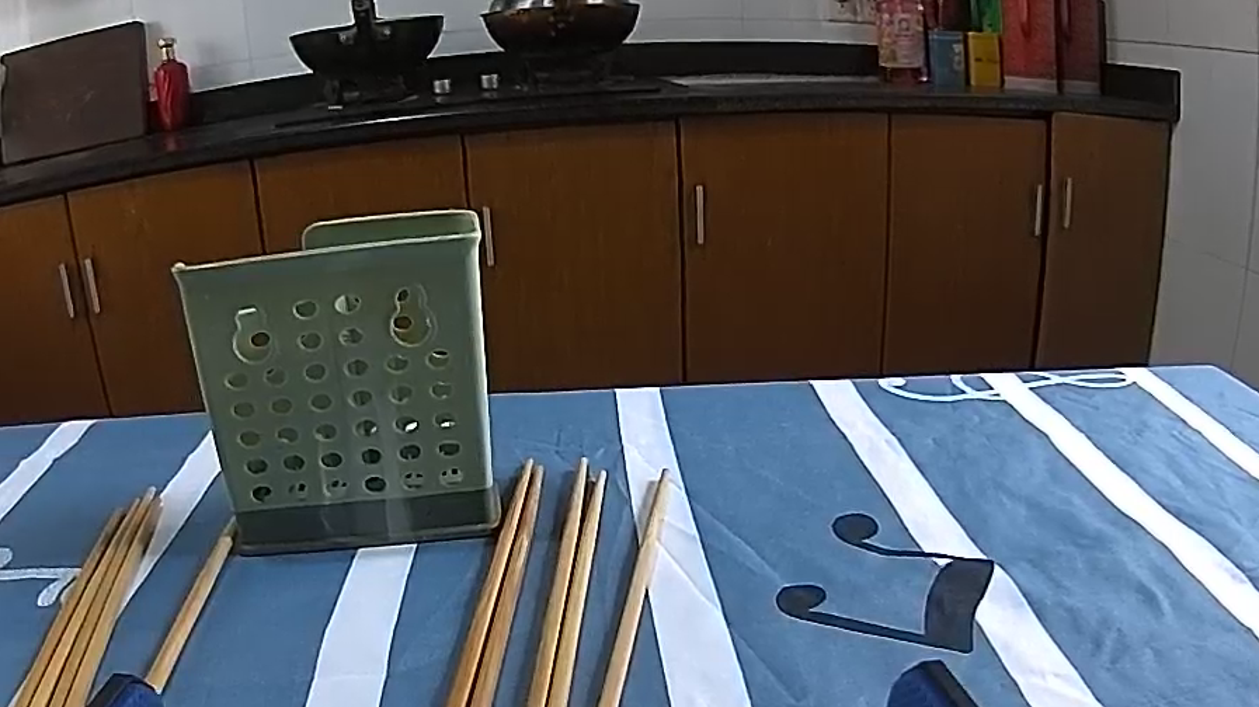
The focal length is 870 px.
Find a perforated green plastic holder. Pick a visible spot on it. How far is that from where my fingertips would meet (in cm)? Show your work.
Where the fingertips would meet: pixel (538, 667), depth ≈ 12.9 cm
Perforated green plastic holder: pixel (338, 357), depth ≈ 36.5 cm
Forward = object depth − fingertip depth = 36.5 − 12.9 = 23.6 cm
Right of the fingertips ≈ -8.3 cm
Down from the fingertips ≈ -6.7 cm
Total distance = √(forward² + right² + down²) = √(23.6² + (-8.3)² + (-6.7)²) = 25.9 cm
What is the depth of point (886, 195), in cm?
150.0
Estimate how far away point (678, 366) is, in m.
1.623
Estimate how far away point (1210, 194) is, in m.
1.358
